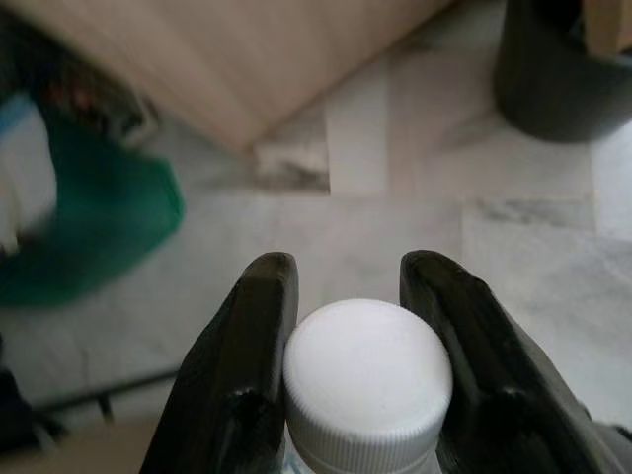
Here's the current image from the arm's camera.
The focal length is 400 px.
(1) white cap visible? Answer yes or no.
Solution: Yes
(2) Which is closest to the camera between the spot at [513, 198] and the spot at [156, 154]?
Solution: The spot at [513, 198]
